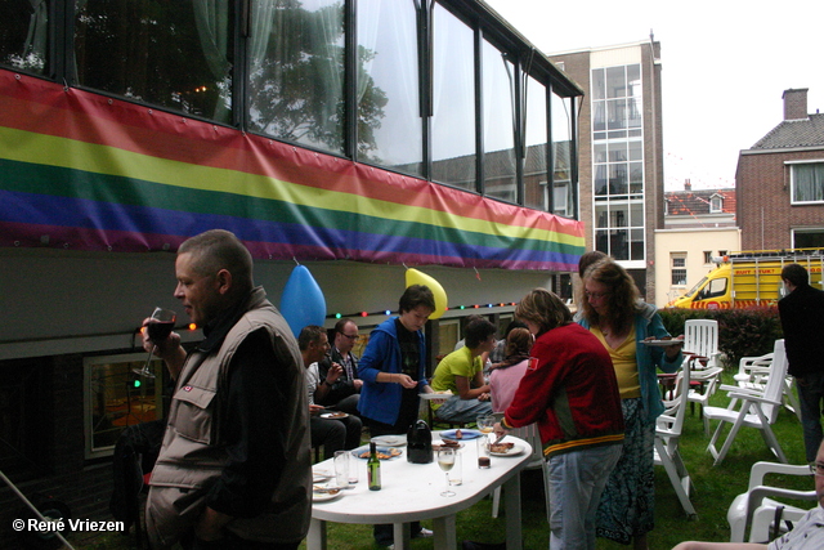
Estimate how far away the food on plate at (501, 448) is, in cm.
387.9
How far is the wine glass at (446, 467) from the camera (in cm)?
321.2
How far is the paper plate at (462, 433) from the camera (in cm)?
431.2
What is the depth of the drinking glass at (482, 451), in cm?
373.2
